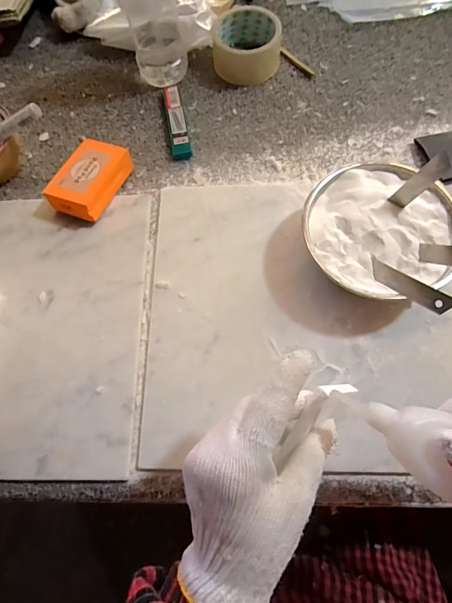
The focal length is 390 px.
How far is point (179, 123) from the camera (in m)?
0.49
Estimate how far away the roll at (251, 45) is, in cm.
51.0
